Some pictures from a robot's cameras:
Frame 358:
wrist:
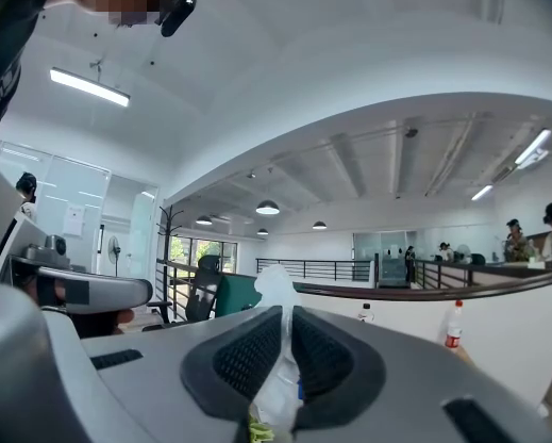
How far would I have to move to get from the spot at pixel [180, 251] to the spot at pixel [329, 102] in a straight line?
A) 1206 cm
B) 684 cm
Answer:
B
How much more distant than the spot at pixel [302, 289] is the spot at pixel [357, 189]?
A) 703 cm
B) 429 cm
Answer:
B
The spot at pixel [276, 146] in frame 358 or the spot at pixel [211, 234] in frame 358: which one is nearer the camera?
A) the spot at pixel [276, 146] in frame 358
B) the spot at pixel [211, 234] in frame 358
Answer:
A
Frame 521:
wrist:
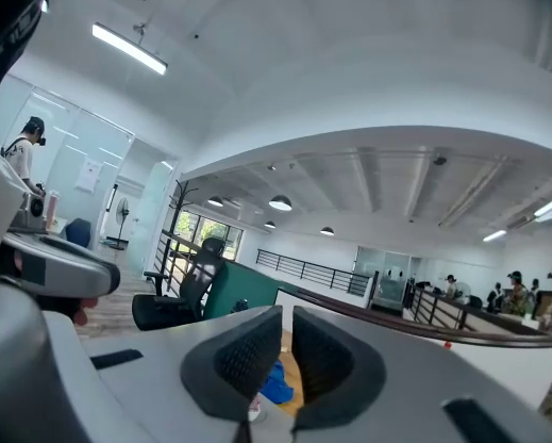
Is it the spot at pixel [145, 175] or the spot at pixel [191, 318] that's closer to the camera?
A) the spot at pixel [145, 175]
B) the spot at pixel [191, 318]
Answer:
B
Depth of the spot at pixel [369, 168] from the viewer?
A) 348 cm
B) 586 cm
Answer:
A
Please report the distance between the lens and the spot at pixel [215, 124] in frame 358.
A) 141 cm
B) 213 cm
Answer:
B
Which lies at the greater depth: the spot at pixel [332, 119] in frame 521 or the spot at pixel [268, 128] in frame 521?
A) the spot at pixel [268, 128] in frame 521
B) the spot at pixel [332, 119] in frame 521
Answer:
A
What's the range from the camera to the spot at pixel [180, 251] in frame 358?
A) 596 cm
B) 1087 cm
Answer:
A
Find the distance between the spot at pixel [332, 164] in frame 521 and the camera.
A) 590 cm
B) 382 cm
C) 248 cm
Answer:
B
